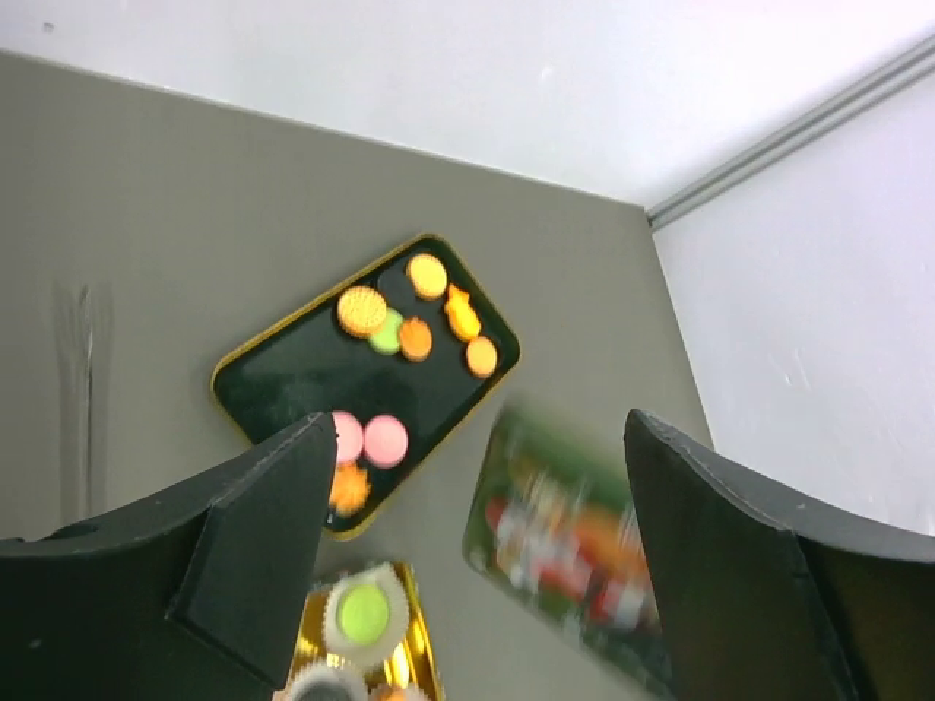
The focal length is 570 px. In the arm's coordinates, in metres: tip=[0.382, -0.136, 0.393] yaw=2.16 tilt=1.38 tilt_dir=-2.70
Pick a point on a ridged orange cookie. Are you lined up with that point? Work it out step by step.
Ridged orange cookie: at (361, 305)
Spot straight below the gripper: (194, 557)
Offset right in the image ≈ 0.100 m
Offset up in the image ≈ 0.238 m
Image right, in the arm's axes = (cos(yaw), sin(yaw)) = (cos(2.16), sin(2.16)) = (-0.556, 0.831)
Image up, in the arm's axes = (-sin(yaw), cos(yaw)) = (-0.831, -0.556)
Move = offset right · image right + offset up · image up = 0.100 · (-0.556, 0.831) + 0.238 · (-0.831, -0.556) = (-0.253, -0.049) m
Target = tip + move = (0.382, -0.136) + (-0.253, -0.049) = (0.129, -0.185) m
Length of the move = √((-0.253)² + (-0.049)²) = 0.258 m
Lined up (within 0.02 m)? 0.258 ≥ 0.02, so no
